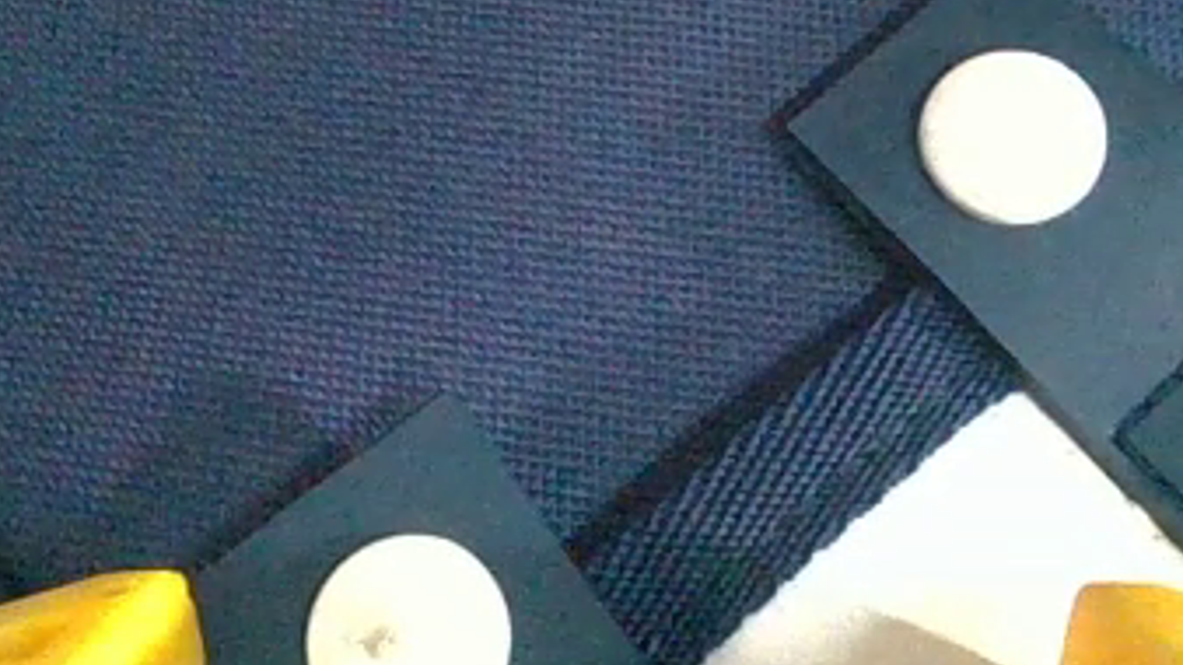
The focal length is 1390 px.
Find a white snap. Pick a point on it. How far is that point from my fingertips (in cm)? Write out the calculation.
Where the fingertips would meet: at (630, 651), depth ≈ 9.4 cm
White snap: at (414, 645), depth ≈ 9.6 cm
Forward = object depth − fingertip depth = 9.6 − 9.4 = 0.2 cm
Right of the fingertips ≈ -1.5 cm
Down from the fingertips ≈ 0.0 cm
Distance = √(forward² + right² + down²) = √(0.2² + (-1.5)² + 0.0²) = 1.5 cm
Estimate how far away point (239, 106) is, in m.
0.12
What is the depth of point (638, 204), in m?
0.11
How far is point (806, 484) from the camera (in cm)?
10.2
